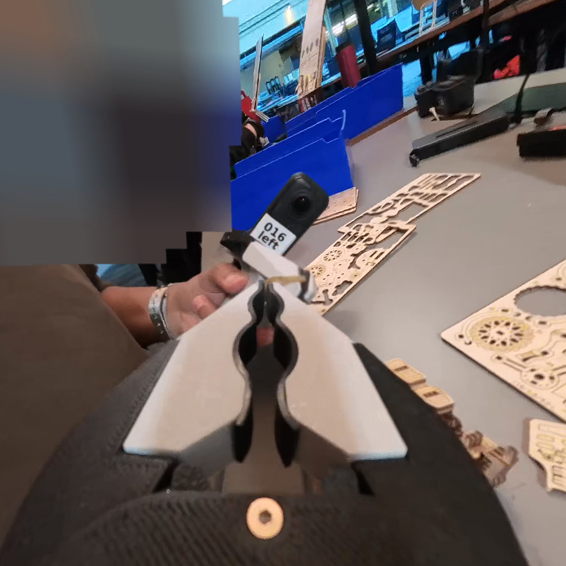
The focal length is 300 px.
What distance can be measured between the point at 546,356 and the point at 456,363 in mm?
47

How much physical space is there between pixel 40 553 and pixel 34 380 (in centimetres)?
14.9

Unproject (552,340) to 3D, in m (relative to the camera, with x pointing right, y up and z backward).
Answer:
(0.167, -0.038, -0.193)

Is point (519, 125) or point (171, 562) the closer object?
point (171, 562)

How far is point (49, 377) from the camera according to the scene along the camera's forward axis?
16.1 centimetres

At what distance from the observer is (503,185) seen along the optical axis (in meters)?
0.37

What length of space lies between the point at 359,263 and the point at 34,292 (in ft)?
0.99

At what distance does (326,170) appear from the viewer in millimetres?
553

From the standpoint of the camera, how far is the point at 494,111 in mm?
528

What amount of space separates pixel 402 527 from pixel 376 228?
385 mm

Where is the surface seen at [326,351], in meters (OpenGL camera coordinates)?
(0.013, -0.022, -0.090)

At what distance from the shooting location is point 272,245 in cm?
31.3

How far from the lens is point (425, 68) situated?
2807 mm

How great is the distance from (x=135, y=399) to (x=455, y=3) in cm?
297.6

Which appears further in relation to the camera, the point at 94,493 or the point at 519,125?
the point at 519,125

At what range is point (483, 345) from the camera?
20.9 centimetres

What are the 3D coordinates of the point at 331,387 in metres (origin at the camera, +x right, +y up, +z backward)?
(0.012, -0.028, -0.077)

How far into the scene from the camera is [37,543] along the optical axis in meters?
0.04

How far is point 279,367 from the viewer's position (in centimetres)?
27.0

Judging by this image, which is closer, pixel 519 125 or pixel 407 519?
pixel 407 519

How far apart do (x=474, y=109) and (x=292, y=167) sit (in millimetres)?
397
